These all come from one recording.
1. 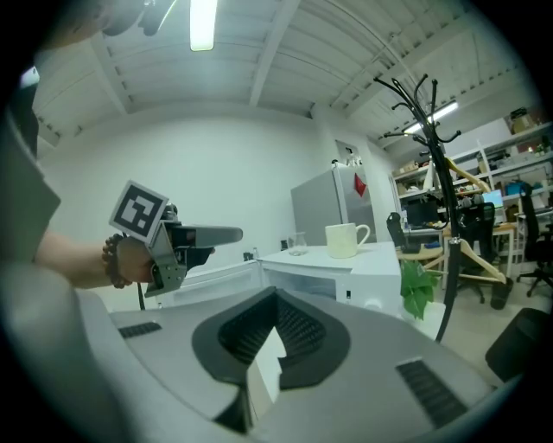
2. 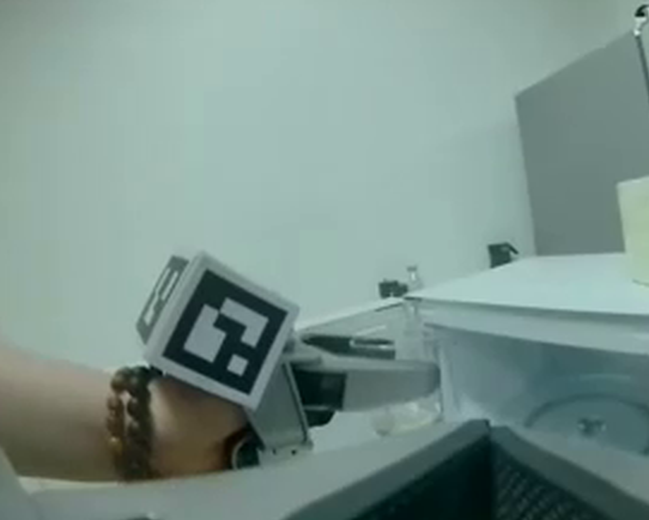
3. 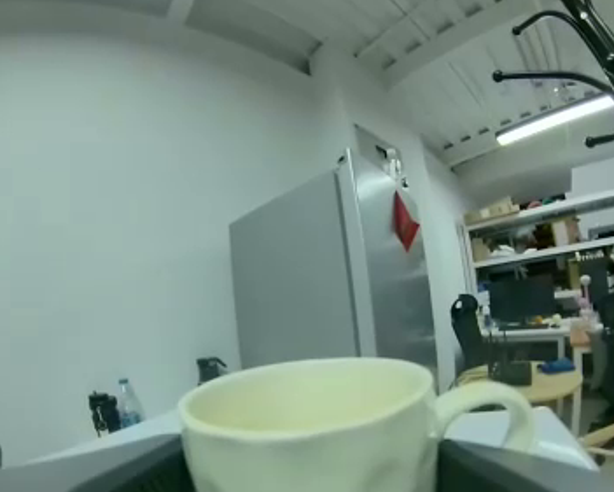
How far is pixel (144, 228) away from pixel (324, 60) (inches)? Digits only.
63.2

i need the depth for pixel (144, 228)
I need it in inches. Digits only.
34.6

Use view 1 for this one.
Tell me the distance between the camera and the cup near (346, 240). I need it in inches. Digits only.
12.4

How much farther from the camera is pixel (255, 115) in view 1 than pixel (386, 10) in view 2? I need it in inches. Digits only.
10.7

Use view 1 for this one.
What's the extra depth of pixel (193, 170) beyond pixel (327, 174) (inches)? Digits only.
7.2

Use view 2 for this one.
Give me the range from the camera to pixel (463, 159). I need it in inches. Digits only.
42.7

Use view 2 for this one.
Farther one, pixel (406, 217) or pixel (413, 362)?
pixel (406, 217)

